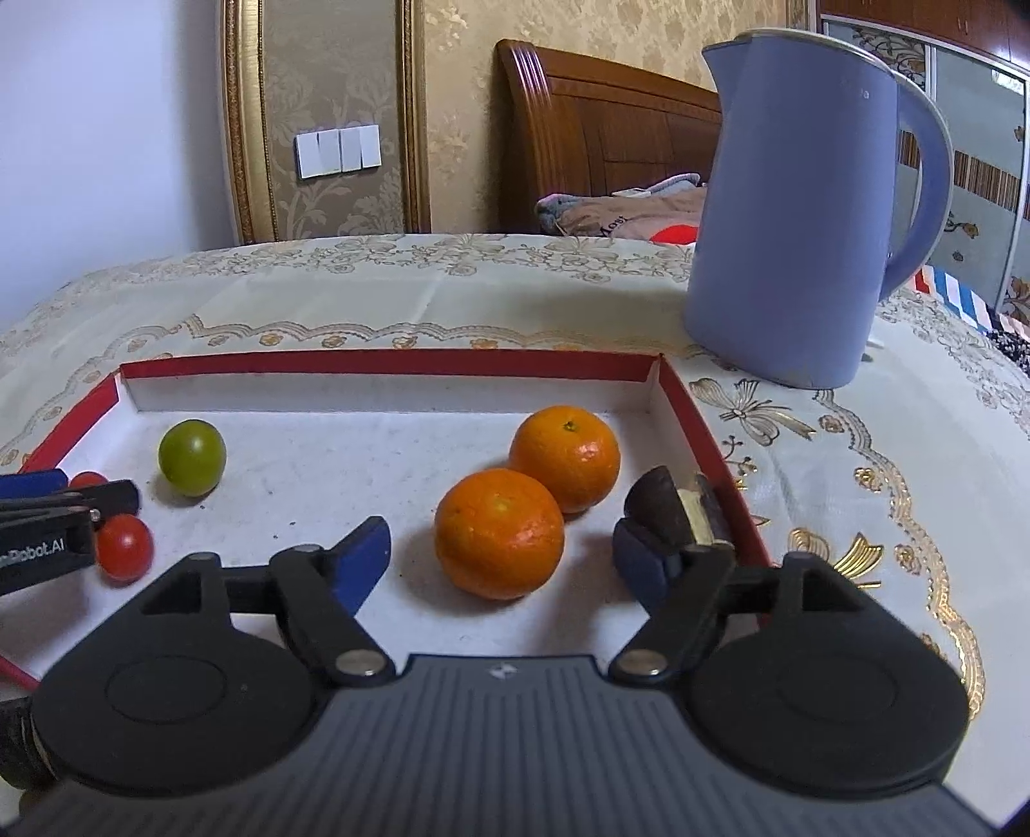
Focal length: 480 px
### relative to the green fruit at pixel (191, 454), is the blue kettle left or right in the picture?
Right

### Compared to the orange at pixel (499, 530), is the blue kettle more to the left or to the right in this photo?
Right

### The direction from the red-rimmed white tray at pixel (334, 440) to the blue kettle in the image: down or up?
Up

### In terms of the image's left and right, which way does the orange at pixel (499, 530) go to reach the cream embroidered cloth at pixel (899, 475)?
Right

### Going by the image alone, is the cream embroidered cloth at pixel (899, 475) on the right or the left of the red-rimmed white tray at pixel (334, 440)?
Right

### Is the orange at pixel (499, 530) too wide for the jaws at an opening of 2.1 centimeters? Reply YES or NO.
YES

